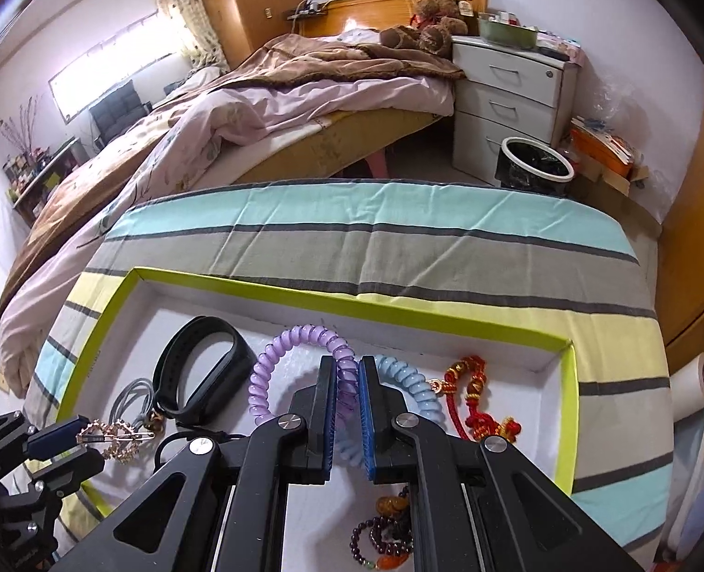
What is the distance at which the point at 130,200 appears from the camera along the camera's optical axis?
417 mm

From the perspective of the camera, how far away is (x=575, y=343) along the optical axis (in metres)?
0.123

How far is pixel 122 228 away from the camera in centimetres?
27.8

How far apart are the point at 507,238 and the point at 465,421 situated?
0.408 feet

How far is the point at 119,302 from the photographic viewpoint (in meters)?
0.161

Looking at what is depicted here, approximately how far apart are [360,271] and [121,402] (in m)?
0.191

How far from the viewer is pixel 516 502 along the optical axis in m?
0.043

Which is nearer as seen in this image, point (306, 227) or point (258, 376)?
point (258, 376)

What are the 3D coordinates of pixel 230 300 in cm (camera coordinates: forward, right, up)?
(15.4, -7.0, -0.8)

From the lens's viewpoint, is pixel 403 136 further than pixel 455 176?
No

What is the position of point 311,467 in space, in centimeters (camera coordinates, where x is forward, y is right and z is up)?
(6.1, -1.0, -4.5)

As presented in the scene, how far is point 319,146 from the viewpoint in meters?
0.686

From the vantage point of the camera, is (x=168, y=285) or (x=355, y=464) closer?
(x=355, y=464)

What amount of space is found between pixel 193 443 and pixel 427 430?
0.066 m

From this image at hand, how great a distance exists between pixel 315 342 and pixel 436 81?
38.66 inches

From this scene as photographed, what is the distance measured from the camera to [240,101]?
0.520m

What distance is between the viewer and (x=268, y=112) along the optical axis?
0.604m
